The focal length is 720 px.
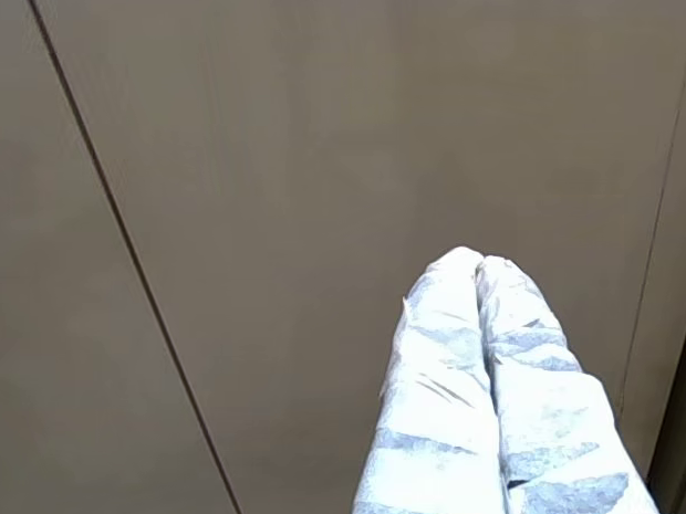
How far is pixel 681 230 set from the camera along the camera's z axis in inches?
25.73

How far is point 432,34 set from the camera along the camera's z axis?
49.8 cm

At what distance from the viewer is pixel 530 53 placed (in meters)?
0.517

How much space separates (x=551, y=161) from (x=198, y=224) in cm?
28.3

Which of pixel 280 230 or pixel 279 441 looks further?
pixel 279 441

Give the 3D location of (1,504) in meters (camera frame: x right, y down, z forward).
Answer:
(-0.336, 0.246, 0.725)

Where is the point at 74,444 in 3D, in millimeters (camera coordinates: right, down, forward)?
(-251, 178, 688)

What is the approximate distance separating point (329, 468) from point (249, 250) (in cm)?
32.0

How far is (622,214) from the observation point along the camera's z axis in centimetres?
62.8

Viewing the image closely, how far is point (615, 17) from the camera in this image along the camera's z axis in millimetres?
511

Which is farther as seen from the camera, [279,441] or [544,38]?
[279,441]

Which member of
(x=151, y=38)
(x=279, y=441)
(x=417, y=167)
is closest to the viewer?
(x=151, y=38)

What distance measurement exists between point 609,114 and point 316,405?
0.384m

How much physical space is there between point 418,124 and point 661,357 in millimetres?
437

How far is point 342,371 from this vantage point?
0.690 m

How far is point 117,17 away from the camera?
458 millimetres

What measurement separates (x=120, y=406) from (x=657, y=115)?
1.736ft

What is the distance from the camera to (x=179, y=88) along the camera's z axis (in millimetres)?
491

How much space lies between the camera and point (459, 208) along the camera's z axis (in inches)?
23.30

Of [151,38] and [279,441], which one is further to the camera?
[279,441]

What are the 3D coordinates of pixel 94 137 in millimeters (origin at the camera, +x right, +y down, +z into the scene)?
(-163, -78, 502)

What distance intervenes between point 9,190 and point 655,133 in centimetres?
48.9

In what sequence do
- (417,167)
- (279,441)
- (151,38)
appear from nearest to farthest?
(151,38), (417,167), (279,441)
